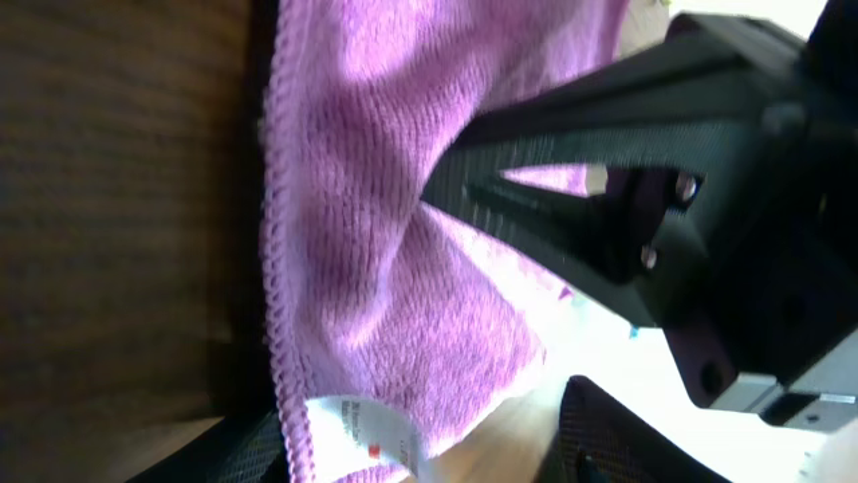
> Considering only straight-line distance, is the purple cloth at (397,315) more than 50 millimetres from the gripper's fingertips? Reply YES or NO.
NO.
> With respect to the image's vertical axis, is the purple cloth at (397,315) displaced down or up from the white tag at (365,435)?
Up.
> Hey, can you tell whether the gripper is left or right of the white tag at (365,435) in this picture?
Right.
